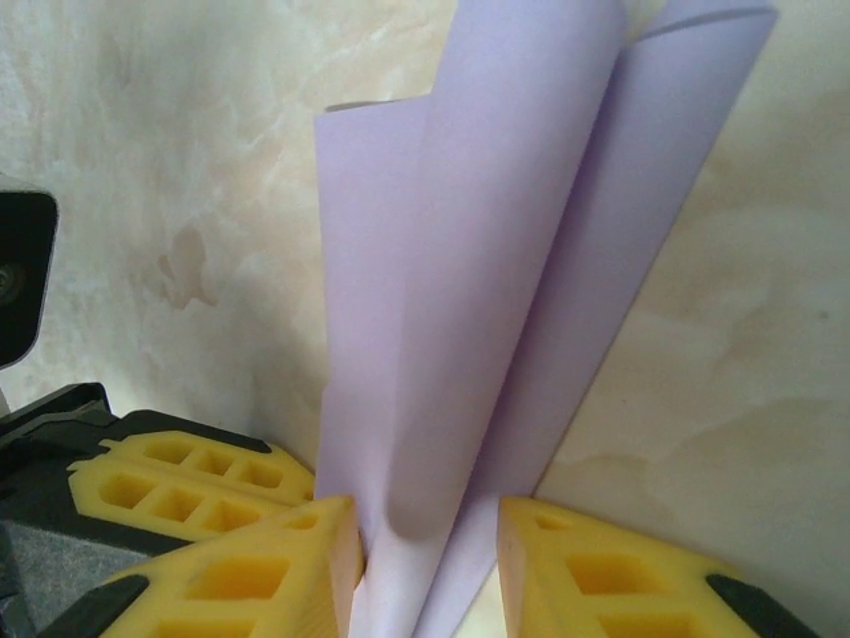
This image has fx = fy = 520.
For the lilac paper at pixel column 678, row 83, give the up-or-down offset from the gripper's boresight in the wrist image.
0.071 meters up
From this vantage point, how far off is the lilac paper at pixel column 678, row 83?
0.066 meters
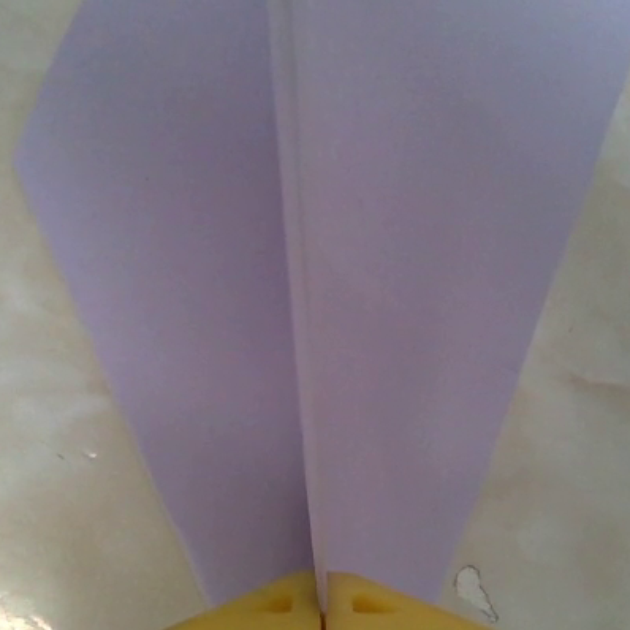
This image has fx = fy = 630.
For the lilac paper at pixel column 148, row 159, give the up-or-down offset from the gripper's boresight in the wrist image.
0.059 meters up
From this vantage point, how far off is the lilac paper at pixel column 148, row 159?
0.108 meters
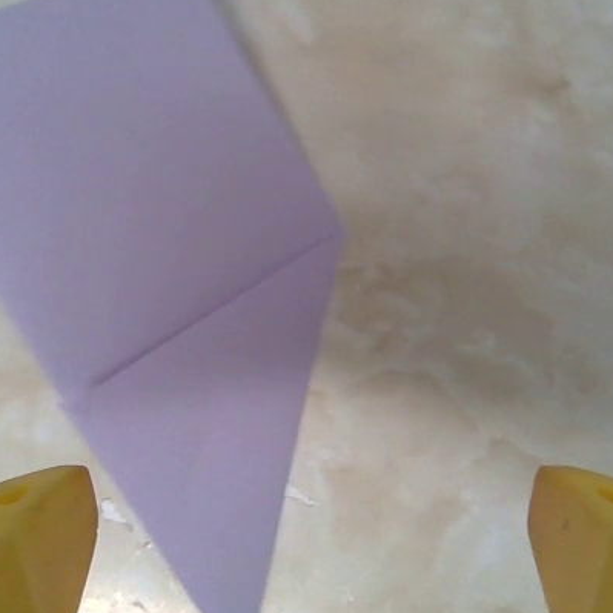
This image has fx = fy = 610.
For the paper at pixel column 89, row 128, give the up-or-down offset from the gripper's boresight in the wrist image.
0.033 meters up
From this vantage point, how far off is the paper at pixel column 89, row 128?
0.175 meters
